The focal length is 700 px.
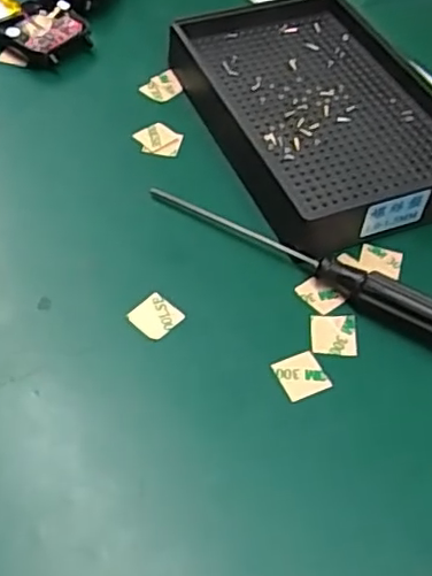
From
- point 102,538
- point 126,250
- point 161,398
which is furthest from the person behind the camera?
point 126,250

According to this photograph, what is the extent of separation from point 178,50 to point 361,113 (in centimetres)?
9.2

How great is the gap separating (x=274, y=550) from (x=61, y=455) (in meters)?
0.07

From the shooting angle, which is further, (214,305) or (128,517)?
(214,305)

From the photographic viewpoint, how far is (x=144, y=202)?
0.28 meters

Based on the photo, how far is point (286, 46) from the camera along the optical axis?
0.33 m

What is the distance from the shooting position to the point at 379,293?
9.79 inches

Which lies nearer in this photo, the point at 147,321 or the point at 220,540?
the point at 220,540

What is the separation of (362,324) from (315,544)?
7.8cm

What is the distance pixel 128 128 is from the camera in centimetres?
31.5

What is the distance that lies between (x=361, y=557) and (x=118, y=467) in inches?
2.99

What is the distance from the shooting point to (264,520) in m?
0.21

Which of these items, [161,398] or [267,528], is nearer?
[267,528]

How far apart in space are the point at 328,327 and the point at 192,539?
8.7 centimetres

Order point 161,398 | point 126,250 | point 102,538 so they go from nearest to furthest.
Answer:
point 102,538 → point 161,398 → point 126,250

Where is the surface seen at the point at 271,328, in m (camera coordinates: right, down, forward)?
(0.019, 0.014, 0.249)

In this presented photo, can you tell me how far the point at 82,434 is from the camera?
22.6 cm

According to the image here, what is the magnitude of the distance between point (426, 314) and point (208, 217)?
0.09m

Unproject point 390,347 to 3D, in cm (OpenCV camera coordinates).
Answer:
(6.0, 2.0, 24.9)

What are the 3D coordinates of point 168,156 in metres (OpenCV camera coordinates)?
(-0.021, -0.057, 0.303)

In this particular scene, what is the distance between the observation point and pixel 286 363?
24.2 cm

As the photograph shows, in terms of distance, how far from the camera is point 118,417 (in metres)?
0.23

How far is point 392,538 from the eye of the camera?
0.21m
